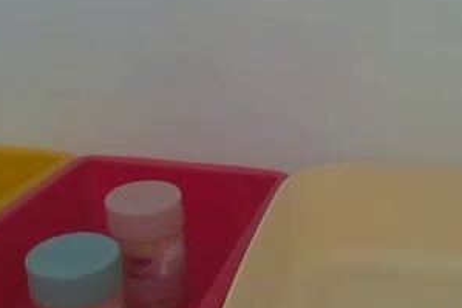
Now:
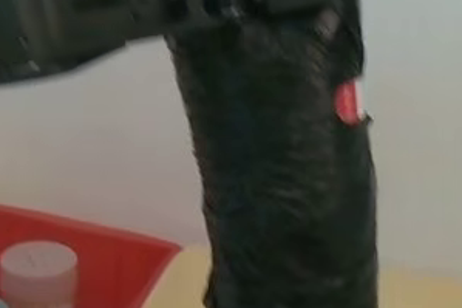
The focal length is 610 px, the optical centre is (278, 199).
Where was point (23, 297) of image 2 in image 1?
[133, 236]
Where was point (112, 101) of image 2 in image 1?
[196, 30]
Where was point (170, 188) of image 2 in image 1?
[268, 116]
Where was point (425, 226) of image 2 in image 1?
out of view
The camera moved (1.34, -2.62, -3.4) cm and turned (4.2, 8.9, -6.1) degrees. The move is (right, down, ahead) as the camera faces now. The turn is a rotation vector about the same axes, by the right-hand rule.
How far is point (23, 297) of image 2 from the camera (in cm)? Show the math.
Match in image 1: (133, 236)
Lens distortion: small
With the camera's turn undone = (133, 236) rotated by (-4.2, -8.9, 6.1) degrees = (21, 262)
Disparity in y = 262 − 297 = -35 px
Pixels from centre = 262 − 199 = 63 px
Depth = (focal length × move down − pixels from centre × move ahead) ÷ disparity = (610 × (-2.62) − 63 × (-3.4)) ÷ (-35) = (-1598.2 − (-214.2)) ÷ (-35) = -1384 ÷ (-35) = 39.5 cm
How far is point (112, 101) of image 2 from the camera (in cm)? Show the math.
Match in image 1: (196, 30)
Lens distortion: small
With the camera's turn undone = (196, 30) rotated by (-4.2, -8.9, 6.1) degrees = (116, 60)
Disparity in y = 60 − 101 = -41 px
Pixels from centre = 60 − 199 = -139 px
Depth = (focal length × move down − pixels from centre × move ahead) ÷ disparity = (610 × (-2.62) − (-139) × (-3.4)) ÷ (-41) = (-1598.2 − 472.6) ÷ (-41) = -2070.8 ÷ (-41) = 50.5 cm
